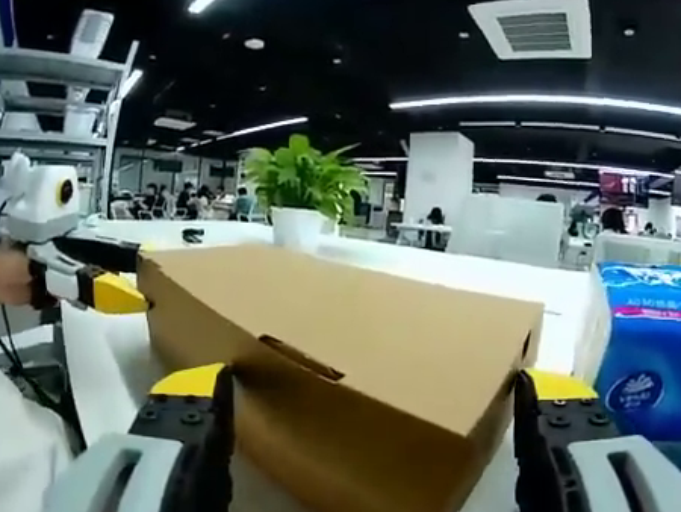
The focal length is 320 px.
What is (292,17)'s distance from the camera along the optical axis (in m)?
2.395

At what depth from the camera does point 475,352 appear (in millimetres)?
108

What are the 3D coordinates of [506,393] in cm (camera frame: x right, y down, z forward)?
(5.8, 5.1, 9.6)

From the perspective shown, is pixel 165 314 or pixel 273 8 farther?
pixel 273 8

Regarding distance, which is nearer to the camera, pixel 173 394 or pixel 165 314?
pixel 173 394

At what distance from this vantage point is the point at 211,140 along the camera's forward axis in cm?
534.2

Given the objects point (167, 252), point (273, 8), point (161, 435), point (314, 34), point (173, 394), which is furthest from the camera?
point (314, 34)

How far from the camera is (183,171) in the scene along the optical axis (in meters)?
5.366

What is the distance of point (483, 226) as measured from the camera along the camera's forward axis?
3.856 feet

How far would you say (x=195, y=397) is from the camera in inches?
3.40

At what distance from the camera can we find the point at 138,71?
322.3 cm

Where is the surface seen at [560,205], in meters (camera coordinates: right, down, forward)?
(0.843, -0.180, 1.001)

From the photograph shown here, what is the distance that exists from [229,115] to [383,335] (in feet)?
19.285

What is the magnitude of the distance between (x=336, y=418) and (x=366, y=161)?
5667mm

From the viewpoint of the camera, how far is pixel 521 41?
76.36 inches

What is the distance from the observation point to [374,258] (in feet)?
3.094

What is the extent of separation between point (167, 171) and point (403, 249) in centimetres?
558.1

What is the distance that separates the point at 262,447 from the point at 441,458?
0.329 ft

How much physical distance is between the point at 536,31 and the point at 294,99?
3654 millimetres

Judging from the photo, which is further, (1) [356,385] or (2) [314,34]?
(2) [314,34]

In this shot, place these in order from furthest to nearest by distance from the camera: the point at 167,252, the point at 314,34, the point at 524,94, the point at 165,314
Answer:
1. the point at 524,94
2. the point at 314,34
3. the point at 167,252
4. the point at 165,314

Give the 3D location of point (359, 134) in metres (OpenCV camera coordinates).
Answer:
(0.315, -2.118, 5.263)

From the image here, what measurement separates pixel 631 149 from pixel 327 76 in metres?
5.334
